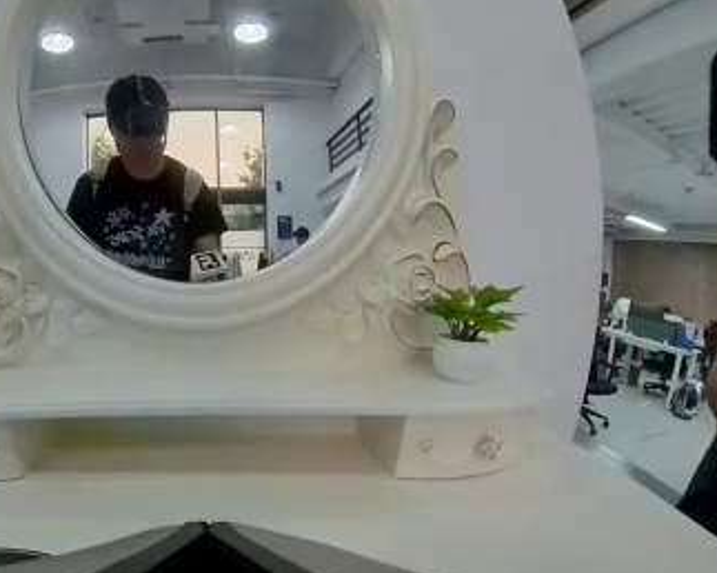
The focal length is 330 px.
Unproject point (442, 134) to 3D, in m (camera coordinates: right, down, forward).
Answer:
(0.109, -0.183, 0.433)

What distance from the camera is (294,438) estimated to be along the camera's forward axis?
372 millimetres

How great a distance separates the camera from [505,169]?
482 millimetres

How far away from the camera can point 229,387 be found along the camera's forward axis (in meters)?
0.288

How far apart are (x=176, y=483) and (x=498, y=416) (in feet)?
1.065

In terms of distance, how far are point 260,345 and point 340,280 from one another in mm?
117

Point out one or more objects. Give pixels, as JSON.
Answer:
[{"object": "oval mirror", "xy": [194, 116]}]

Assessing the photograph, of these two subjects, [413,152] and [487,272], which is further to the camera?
[487,272]

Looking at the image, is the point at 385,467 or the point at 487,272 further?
the point at 487,272

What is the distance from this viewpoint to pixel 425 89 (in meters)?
0.421

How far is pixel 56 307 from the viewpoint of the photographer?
0.272 meters

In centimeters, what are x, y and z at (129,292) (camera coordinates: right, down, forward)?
(-23.2, -0.3, 29.5)

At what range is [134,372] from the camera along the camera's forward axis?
30.1 cm

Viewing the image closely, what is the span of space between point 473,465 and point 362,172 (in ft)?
1.123

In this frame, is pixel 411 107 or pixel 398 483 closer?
pixel 398 483

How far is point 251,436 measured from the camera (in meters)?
0.357

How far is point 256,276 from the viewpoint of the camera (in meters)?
0.351

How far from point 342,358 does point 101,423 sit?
30.5 centimetres
